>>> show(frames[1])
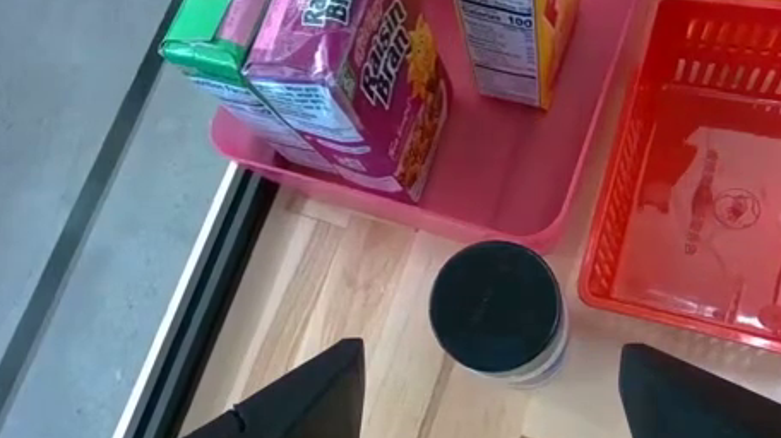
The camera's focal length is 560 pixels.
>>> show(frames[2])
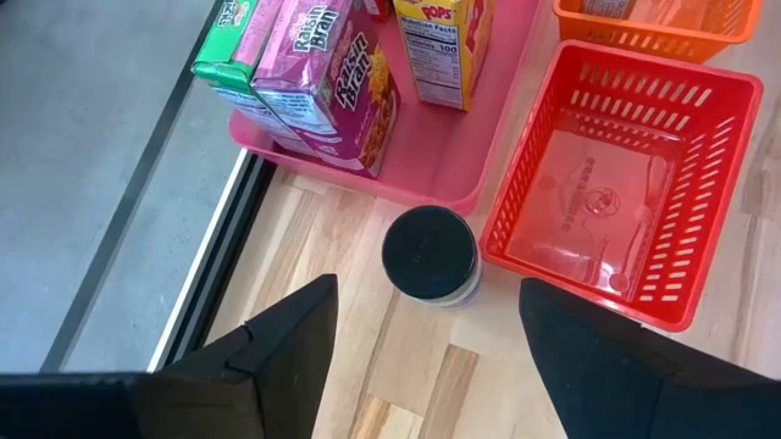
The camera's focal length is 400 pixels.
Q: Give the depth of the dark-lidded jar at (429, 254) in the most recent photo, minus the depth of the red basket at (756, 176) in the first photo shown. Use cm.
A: -9.7 cm
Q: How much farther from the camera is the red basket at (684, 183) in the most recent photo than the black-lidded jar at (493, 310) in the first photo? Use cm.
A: 7.1 cm
